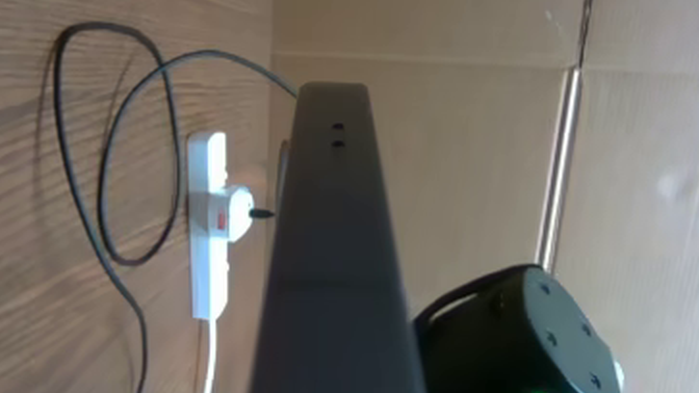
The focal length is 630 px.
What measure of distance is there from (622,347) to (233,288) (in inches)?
24.07

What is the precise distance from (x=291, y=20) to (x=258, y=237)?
0.33 m

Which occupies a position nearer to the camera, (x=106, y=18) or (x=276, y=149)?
(x=106, y=18)

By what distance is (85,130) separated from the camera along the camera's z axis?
419 millimetres

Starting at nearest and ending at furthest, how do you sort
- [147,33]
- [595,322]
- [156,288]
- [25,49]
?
[25,49] < [147,33] < [156,288] < [595,322]

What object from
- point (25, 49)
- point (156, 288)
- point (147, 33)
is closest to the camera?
point (25, 49)

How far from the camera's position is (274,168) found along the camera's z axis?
1036mm

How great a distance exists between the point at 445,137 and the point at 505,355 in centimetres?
74.9

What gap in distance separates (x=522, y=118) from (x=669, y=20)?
0.22 m

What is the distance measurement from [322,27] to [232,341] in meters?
0.48

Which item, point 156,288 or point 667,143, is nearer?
point 156,288

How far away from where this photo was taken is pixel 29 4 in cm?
34.9

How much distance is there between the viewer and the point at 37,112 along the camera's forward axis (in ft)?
1.18

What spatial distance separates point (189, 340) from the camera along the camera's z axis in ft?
2.19

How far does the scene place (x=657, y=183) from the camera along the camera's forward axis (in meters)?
0.94

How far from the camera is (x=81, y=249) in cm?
42.2

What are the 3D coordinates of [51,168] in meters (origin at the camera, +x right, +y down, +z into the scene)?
(-0.189, -0.018, 0.380)

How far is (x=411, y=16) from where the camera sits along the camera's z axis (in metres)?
0.94

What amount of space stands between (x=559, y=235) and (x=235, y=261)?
19.12 inches

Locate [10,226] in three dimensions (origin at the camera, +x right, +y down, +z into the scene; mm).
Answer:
(-195, 17, 340)

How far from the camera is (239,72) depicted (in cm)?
78.7

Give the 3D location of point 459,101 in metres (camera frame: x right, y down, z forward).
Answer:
(0.157, -0.138, 0.945)

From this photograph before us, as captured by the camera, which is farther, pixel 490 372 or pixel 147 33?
pixel 147 33
